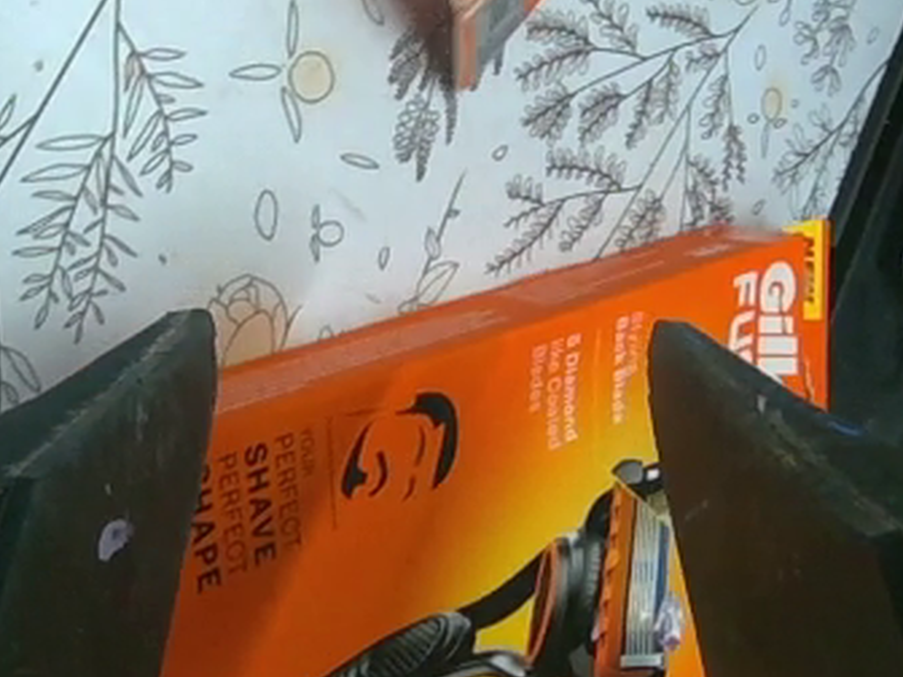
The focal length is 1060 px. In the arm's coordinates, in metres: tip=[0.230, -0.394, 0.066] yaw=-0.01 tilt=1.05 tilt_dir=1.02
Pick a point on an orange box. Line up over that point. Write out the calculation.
Orange box: pixel (434, 600)
Where the gripper would land: (255, 309)
Error right in the picture ≈ 0.023 m
Error up in the picture ≈ -0.052 m
Picture right, in the arm's axes = (cos(yaw), sin(yaw)) = (cos(-0.01), sin(-0.01)) = (1.000, -0.010)
Picture up, in the arm's axes = (-sin(yaw), cos(yaw)) = (0.010, 1.000)
Move = error right × picture right + error up × picture up = 0.023 × (1.000, -0.010) + (-0.052) × (0.010, 1.000) = (0.022, -0.052) m
Target = tip + move = (0.230, -0.394) + (0.022, -0.052) = (0.252, -0.446) m
Length of the move = √(0.022² + (-0.052)²) = 0.056 m
Lined up before the move (within 0.02 m)? 0.056 ≥ 0.02, so no
